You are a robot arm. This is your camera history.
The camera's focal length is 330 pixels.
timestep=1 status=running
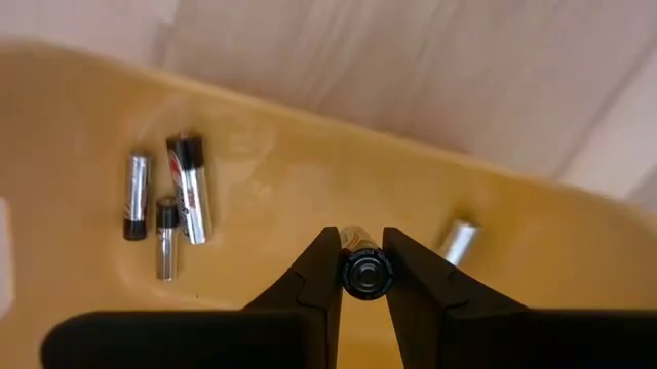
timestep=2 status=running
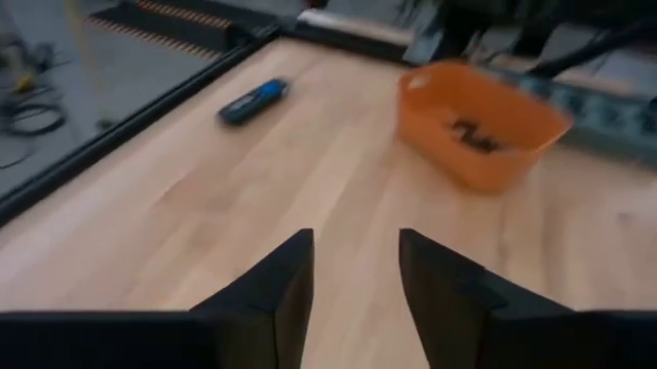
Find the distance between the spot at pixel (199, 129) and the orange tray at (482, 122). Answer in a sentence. The real-world distance between the spot at pixel (199, 129) and the orange tray at (482, 122) is approximately 17.4 inches.
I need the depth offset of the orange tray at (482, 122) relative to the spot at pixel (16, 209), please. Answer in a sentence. The front-to-back separation from the spot at pixel (16, 209) back to the orange tray at (482, 122) is 6.9 inches.
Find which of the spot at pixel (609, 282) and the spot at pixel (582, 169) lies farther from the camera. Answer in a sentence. As for the spot at pixel (609, 282) and the spot at pixel (582, 169), the farther away is the spot at pixel (582, 169).
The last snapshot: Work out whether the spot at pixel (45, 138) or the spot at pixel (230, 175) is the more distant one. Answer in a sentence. Of the spot at pixel (45, 138) and the spot at pixel (230, 175), the more distant from the viewpoint is the spot at pixel (45, 138).
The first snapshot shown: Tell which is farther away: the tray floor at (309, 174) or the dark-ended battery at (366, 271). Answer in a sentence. Seen from the camera, of the tray floor at (309, 174) and the dark-ended battery at (366, 271) the further one is the tray floor.
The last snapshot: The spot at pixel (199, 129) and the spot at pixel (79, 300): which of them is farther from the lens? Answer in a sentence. Between the spot at pixel (199, 129) and the spot at pixel (79, 300), the one lying at greater depth is the spot at pixel (199, 129).
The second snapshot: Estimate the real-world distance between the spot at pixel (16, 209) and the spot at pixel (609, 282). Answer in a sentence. In the real scene, the spot at pixel (16, 209) and the spot at pixel (609, 282) are separated by 25.4 inches, point to point.
